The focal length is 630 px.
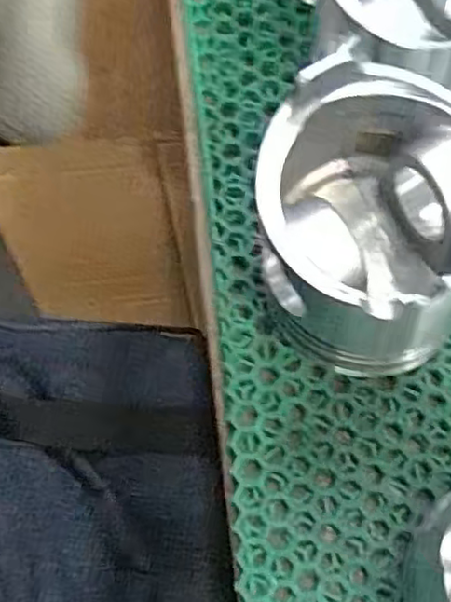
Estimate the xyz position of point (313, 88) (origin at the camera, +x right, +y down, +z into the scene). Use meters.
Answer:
(0.032, -0.072, 0.234)

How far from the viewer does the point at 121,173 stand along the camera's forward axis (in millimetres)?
762

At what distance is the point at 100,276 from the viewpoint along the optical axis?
0.825 metres

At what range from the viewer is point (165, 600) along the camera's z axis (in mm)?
411

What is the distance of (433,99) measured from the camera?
242mm

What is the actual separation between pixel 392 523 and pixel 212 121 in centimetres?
21.0

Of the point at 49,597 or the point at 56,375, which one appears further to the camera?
the point at 56,375

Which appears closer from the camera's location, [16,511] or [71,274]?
[16,511]

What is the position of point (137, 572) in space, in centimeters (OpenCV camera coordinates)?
(-5.8, 17.8, 40.5)

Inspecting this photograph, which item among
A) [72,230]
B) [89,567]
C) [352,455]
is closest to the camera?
[352,455]

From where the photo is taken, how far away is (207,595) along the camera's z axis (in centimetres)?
42.6

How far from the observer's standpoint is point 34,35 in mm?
138

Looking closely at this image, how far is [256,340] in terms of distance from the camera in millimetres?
288

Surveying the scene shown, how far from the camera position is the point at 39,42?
13.9 cm

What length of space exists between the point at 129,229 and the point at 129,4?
0.243m

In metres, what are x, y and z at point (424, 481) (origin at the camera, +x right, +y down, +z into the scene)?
(0.085, 0.077, 0.256)

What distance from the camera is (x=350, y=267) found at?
0.749ft

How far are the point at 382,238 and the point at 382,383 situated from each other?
0.064 metres

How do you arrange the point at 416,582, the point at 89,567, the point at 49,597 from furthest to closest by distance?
the point at 89,567 > the point at 49,597 > the point at 416,582

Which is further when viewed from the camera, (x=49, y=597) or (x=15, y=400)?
(x=15, y=400)

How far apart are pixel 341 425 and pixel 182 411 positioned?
20.8 centimetres

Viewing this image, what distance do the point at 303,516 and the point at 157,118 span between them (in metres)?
0.558

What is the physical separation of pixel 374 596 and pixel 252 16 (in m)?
0.292
